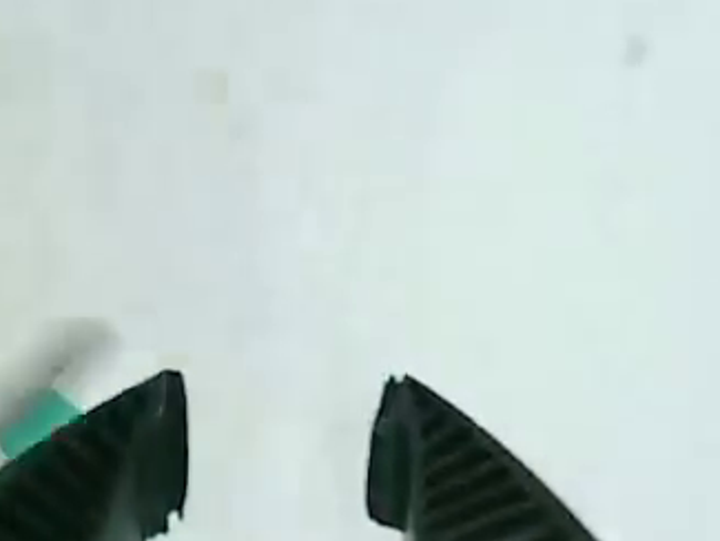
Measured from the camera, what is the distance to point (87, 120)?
265 mm

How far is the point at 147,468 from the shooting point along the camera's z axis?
120mm

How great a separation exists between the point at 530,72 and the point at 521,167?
0.106ft

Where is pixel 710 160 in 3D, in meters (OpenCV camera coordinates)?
(0.114, -0.037, 0.353)

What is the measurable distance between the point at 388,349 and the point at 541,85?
10.2cm

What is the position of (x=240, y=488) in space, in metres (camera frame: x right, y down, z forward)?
(-0.032, 0.058, 0.267)

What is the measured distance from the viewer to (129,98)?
0.271 meters

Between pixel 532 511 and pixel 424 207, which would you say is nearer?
pixel 532 511

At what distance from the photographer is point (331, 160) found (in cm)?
29.5

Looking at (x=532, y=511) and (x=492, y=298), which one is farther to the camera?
(x=492, y=298)

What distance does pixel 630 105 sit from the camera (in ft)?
1.128

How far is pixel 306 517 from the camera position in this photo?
274mm

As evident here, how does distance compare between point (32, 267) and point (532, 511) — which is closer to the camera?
point (532, 511)

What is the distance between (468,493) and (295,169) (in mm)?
188

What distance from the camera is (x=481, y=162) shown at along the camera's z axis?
317 millimetres

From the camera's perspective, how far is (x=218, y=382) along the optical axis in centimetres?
26.9

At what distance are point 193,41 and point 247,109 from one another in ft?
0.082

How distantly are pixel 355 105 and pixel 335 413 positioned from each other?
91mm

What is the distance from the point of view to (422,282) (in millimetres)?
302

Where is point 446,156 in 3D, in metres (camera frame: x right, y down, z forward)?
(0.026, -0.035, 0.312)

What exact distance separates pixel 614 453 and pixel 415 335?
7.2cm
